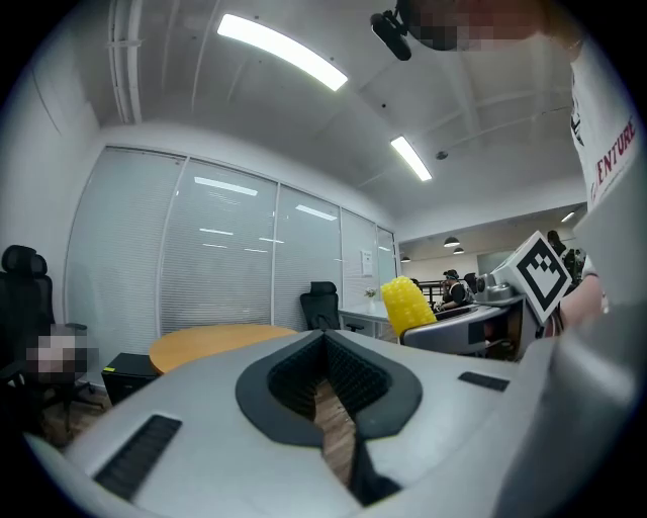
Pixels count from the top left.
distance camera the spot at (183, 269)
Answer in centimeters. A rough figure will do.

The camera is 107 cm from the spot at (183, 269).

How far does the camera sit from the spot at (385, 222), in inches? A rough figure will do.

139 in or so.

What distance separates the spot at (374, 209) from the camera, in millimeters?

I'd estimate 3274 mm.

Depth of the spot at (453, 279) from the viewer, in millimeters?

Roughly 2243 mm from the viewpoint.

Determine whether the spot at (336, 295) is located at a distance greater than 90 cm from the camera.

yes

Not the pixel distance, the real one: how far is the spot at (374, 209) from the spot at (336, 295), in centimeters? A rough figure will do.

Roughly 229 cm.

